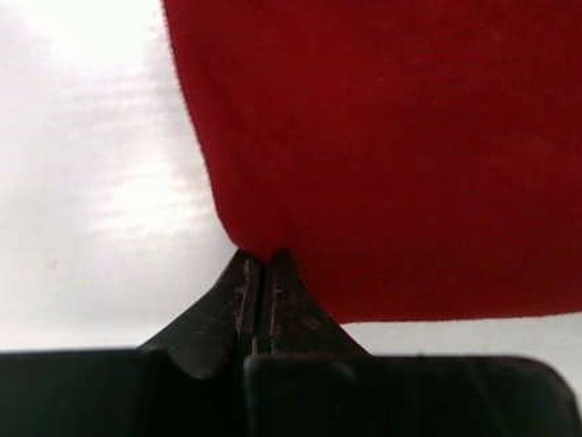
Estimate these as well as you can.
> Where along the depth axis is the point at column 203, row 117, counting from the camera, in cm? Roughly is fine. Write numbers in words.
fourteen centimetres
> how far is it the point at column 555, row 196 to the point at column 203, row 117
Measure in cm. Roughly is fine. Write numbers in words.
nine centimetres
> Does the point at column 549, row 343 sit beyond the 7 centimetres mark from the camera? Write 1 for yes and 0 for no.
1
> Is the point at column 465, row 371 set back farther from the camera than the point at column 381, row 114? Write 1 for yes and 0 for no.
0
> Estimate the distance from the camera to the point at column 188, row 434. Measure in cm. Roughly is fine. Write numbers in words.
five centimetres
